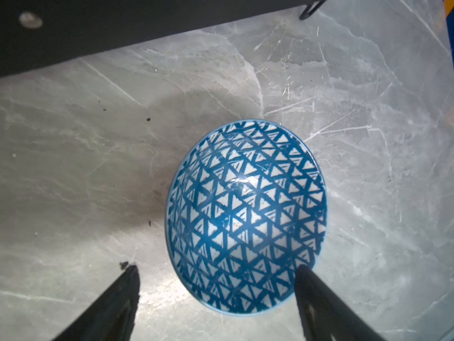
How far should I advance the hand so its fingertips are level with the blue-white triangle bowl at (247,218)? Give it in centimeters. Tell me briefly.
Approximately 7.4 centimetres.
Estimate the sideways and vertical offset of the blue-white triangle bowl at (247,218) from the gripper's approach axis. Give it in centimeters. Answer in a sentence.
Move 2.7 centimetres to the right and 2.9 centimetres down.
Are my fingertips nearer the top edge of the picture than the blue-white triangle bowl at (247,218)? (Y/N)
N.
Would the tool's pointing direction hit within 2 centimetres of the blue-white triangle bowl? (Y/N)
N
